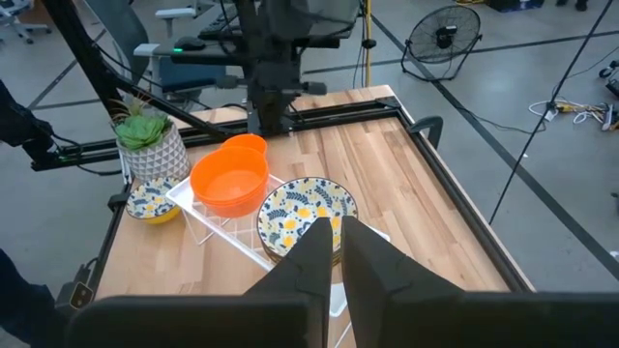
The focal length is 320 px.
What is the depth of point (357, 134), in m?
0.854
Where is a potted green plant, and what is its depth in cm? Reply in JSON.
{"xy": [149, 141], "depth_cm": 67.6}
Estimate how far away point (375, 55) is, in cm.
319.5
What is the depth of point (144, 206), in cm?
67.7
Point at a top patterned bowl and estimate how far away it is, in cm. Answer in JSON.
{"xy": [310, 198], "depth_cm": 43.1}
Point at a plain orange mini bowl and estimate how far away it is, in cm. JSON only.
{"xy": [228, 178], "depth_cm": 52.4}
